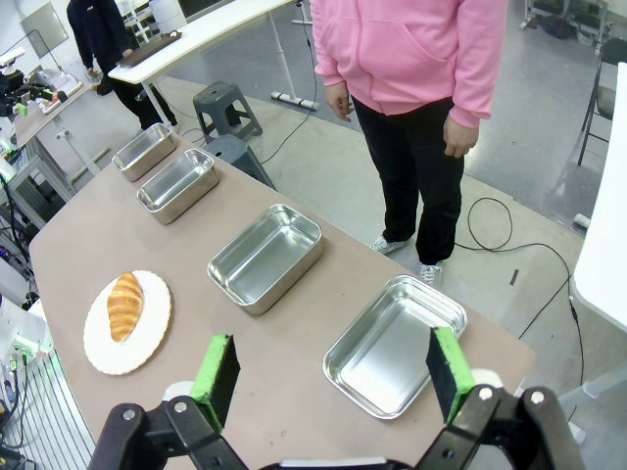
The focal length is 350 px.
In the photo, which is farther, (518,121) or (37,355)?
(518,121)

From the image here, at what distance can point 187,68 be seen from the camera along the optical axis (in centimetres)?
384.4

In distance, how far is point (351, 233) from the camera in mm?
1777

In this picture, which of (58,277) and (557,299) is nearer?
(58,277)

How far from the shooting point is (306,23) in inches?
142.18

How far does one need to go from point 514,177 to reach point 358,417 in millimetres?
1758

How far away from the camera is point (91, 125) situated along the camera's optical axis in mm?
3496

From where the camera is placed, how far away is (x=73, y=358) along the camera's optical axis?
586 mm

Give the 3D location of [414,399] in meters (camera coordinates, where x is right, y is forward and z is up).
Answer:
(0.125, 0.395, -0.193)

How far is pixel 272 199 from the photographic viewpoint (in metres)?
0.715

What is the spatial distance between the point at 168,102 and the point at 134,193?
3.020 metres

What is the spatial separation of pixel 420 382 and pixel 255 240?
37.0 centimetres

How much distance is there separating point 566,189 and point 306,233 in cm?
173.8

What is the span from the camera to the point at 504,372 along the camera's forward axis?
16.49 inches

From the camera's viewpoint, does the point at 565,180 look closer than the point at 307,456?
No

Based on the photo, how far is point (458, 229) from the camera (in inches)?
63.35

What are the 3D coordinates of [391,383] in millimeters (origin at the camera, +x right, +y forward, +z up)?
(108, 455, -195)

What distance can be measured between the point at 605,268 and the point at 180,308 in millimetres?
766

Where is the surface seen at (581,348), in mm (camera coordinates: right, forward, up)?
(1121, 1125, -439)

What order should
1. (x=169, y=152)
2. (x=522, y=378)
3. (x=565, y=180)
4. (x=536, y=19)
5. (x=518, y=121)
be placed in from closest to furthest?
(x=522, y=378)
(x=169, y=152)
(x=565, y=180)
(x=518, y=121)
(x=536, y=19)

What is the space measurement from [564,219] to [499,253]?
460 mm

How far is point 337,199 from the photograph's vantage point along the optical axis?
6.367 feet

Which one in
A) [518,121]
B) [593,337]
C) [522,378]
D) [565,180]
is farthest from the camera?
[518,121]
